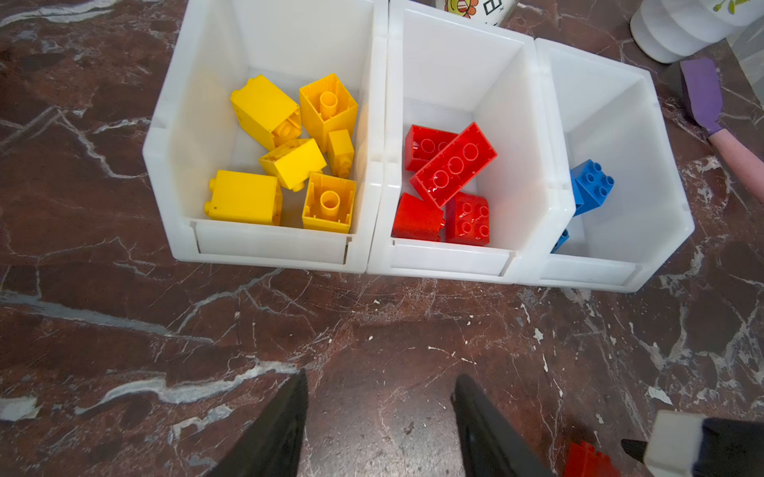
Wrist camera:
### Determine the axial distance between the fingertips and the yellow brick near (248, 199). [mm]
107 millimeters

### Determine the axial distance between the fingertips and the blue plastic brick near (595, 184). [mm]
175 millimeters

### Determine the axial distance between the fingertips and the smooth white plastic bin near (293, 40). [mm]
195 millimeters

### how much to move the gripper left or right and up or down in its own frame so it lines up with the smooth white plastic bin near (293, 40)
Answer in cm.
7 centimeters to the left; 12 centimeters up

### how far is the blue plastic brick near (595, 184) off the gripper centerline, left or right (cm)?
20 centimeters to the right

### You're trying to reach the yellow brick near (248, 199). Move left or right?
left

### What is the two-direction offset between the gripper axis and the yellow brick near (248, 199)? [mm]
87 millimeters to the left; 28 millimeters up

